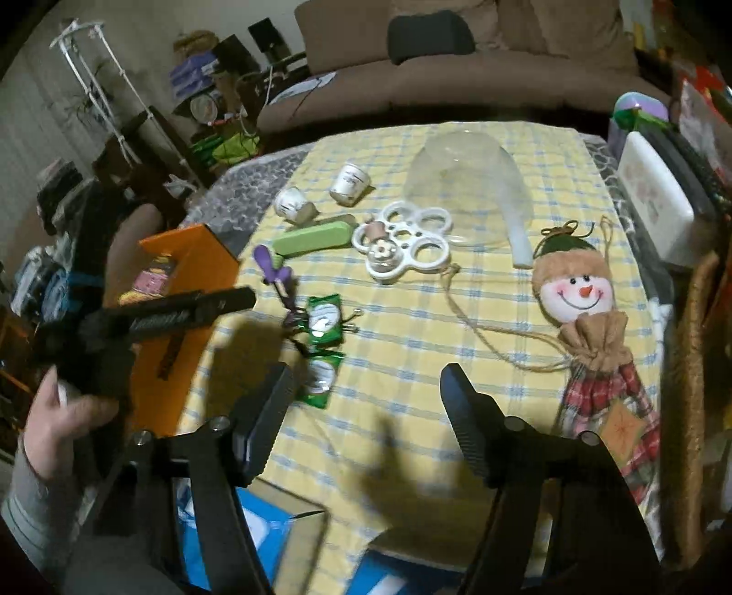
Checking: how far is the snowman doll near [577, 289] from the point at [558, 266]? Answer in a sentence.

Between the snowman doll near [577, 289] and the point at [558, 266], the distance is 2.6 cm.

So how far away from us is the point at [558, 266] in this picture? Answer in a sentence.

The point at [558, 266] lies at roughly 19.9 cm from the camera.

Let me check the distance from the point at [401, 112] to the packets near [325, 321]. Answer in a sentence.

The actual distance between the point at [401, 112] and the packets near [325, 321] is close to 88.6 cm.

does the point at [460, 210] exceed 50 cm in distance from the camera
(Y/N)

N

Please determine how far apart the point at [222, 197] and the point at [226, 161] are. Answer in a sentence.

The segment joining the point at [222, 197] and the point at [226, 161] has a length of 100.0 cm.

